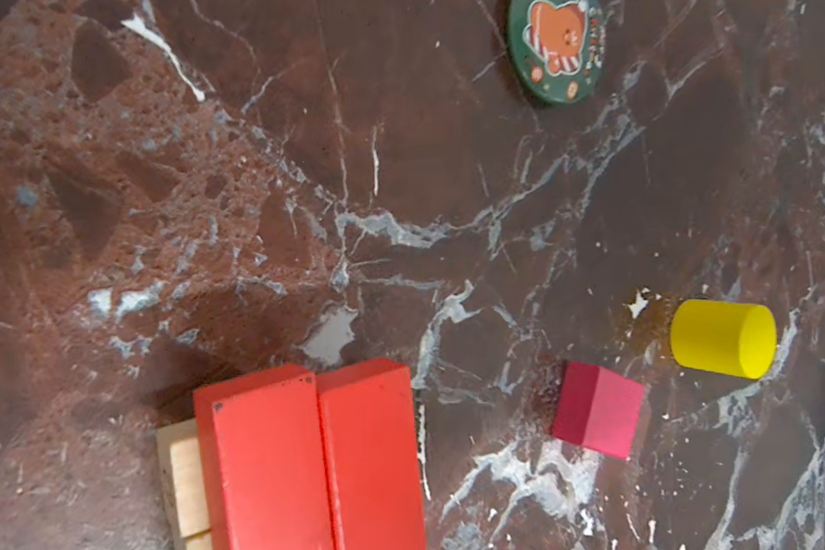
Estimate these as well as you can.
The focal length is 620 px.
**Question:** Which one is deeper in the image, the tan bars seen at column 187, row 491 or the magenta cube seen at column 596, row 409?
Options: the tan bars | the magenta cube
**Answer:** the magenta cube

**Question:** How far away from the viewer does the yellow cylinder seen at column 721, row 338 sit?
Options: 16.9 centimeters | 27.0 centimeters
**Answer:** 27.0 centimeters

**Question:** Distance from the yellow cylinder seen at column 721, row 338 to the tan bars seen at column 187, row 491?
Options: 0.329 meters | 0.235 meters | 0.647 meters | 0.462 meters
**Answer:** 0.235 meters

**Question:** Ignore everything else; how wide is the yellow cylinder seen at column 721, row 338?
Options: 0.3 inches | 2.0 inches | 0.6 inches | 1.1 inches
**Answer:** 1.1 inches

